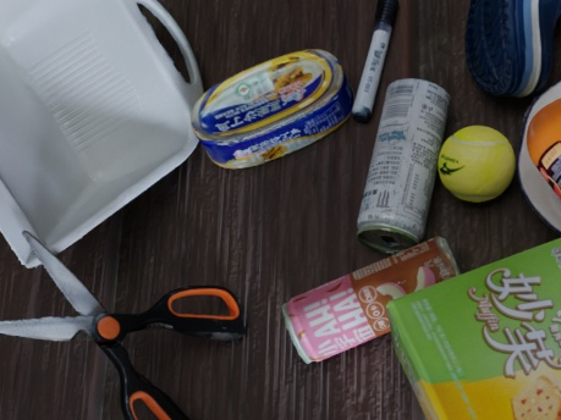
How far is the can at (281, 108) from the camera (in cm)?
102.1
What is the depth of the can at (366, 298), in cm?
92.9
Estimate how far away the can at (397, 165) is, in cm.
96.8
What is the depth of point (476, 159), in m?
0.916
